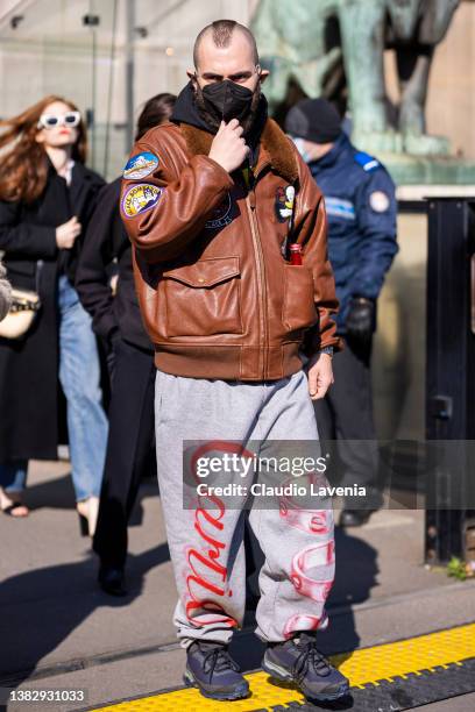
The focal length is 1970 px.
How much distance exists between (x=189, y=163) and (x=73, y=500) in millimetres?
4331

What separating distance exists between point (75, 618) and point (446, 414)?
1.68m

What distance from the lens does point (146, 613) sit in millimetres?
6986

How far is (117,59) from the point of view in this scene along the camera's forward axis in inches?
438

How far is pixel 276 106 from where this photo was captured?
1242cm

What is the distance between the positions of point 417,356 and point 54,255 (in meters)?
2.51

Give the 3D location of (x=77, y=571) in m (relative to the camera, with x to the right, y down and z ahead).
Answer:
(-0.63, 0.84, 7.72)

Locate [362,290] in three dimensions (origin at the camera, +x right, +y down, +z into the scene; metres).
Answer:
(0.55, -0.29, 8.63)

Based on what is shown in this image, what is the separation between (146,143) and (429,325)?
8.08 ft

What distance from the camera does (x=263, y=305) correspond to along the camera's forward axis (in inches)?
213

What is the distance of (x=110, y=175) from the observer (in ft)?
36.1

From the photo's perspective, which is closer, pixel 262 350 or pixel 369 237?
pixel 262 350

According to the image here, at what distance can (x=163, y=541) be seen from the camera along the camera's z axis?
8411mm

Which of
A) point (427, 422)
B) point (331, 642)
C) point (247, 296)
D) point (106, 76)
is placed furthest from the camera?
point (106, 76)

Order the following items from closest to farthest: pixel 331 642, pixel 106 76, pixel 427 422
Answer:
pixel 331 642, pixel 427 422, pixel 106 76

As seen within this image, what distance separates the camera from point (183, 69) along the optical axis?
10884mm

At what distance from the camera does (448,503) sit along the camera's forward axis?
300 inches

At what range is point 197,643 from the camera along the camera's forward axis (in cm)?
565

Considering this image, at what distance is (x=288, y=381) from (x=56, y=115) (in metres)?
3.28

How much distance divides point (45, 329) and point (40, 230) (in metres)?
0.46

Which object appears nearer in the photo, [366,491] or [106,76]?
[366,491]

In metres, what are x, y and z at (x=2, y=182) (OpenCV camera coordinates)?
(-1.00, -0.74, 8.42)

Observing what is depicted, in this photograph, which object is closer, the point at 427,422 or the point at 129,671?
the point at 129,671
